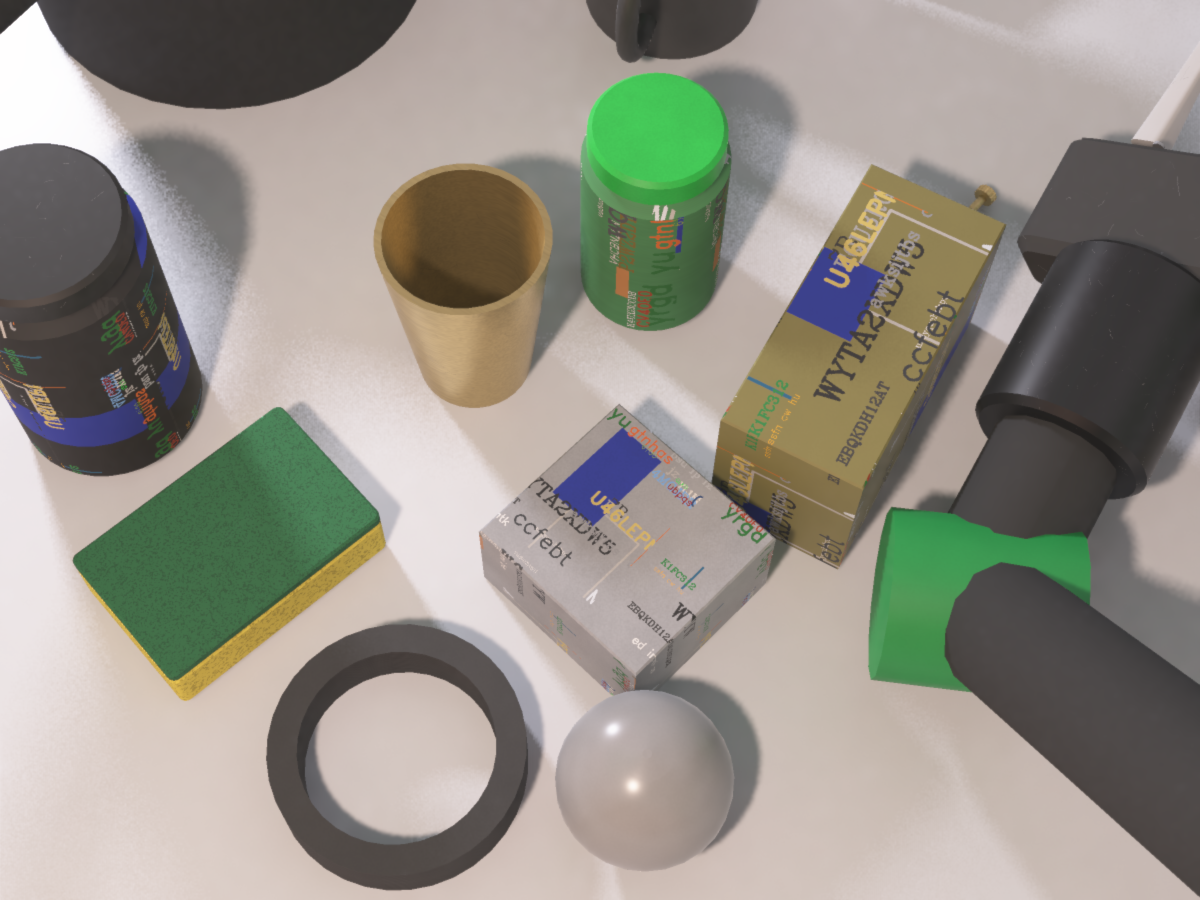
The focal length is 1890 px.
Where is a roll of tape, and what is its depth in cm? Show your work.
Pixel: (368, 664)
Edge pixels: (374, 627), (421, 887)
Apparent span = √((421 - 374)² + (887 - 627)²) = 264 px
Physical span ≈ 10.2 cm
Depth = focal length · physical span / apparent span = 1890 · 10.2 / 264 = 73.0 cm
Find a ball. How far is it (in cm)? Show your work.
Pixel: (644, 780)
Edge pixels: (581, 717), (707, 844)
Apparent span = √((707 - 581)² + (844 - 717)²) = 179 px
Physical span ≈ 6.5 cm
Depth = focal length · physical span / apparent span = 1890 · 6.5 / 179 = 68.6 cm
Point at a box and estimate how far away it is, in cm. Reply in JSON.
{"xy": [853, 363], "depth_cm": 73.3}
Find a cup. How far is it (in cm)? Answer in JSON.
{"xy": [466, 263], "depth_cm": 80.0}
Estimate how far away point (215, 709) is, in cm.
75.2
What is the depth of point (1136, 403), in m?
0.707
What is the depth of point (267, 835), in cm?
72.9
